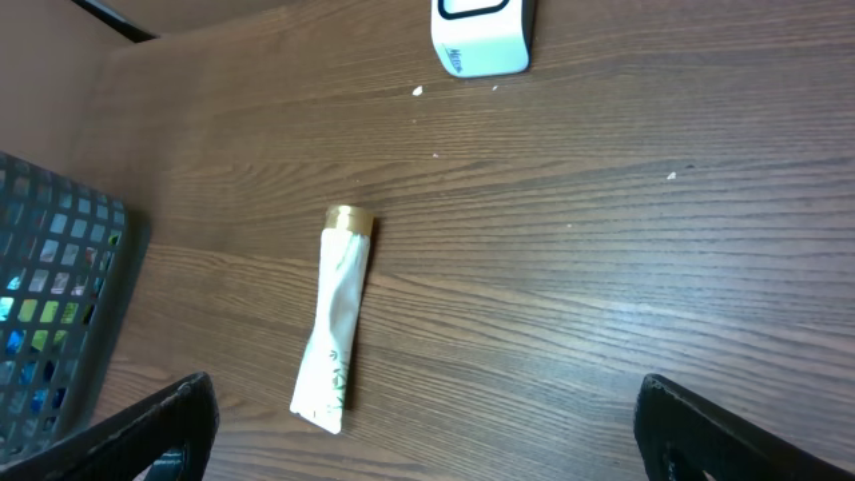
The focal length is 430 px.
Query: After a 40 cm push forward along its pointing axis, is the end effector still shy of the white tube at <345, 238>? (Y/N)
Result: N
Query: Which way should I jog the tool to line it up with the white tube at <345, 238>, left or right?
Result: Left
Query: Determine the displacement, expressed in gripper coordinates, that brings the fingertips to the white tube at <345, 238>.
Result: Left: 7.8 cm, then down: 10.3 cm, then forward: 31.0 cm
